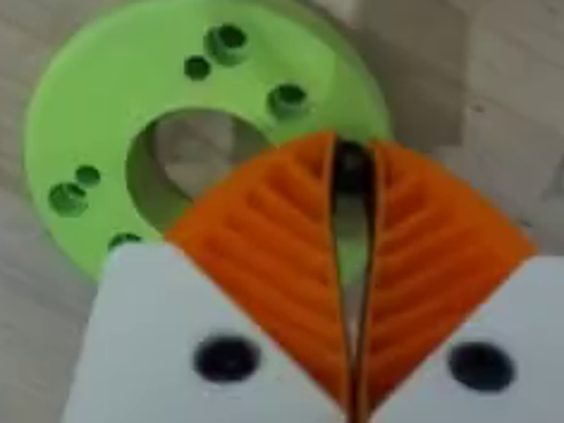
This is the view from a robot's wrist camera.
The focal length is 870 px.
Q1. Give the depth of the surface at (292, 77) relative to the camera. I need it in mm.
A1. 210 millimeters from the camera.

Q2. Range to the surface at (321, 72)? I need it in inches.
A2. Maybe 8.2 inches.

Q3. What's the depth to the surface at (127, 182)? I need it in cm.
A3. Maybe 22.9 centimeters.

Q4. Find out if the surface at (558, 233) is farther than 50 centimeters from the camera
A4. No.

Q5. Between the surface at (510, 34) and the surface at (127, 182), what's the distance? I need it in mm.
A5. Just about 104 millimeters.

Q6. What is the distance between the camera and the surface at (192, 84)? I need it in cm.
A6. Approximately 21.3 centimeters.

